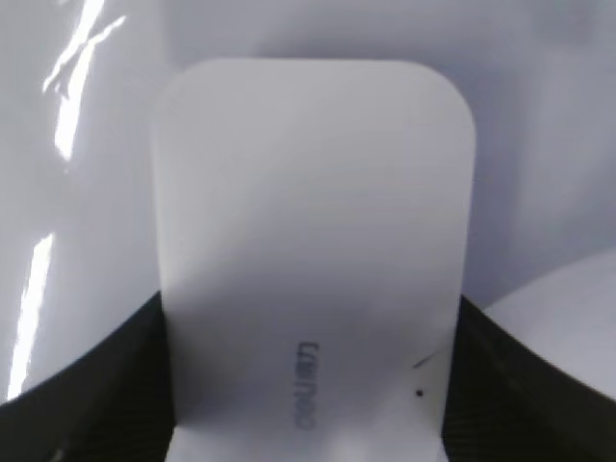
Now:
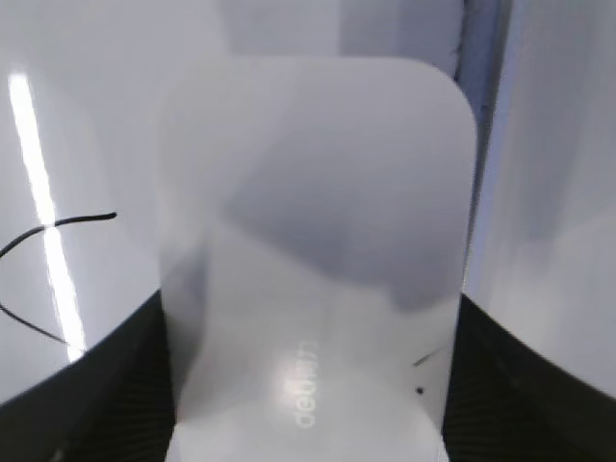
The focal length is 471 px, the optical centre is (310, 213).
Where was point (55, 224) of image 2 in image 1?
out of view
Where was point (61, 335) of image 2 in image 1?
out of view
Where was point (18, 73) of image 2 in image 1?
out of view
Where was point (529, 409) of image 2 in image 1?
on the gripper
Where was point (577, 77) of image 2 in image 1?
out of view
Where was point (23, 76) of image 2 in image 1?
out of view
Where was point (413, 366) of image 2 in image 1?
moved
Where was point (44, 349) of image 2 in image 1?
out of view
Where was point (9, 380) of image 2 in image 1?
out of view
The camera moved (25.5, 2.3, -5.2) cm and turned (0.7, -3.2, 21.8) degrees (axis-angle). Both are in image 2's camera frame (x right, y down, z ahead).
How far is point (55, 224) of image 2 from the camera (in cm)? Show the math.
In image 1: out of view, so can't triangulate
Depth ≈ 18.2 cm
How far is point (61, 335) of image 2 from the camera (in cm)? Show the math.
In image 1: out of view, so can't triangulate
Depth ≈ 20.4 cm
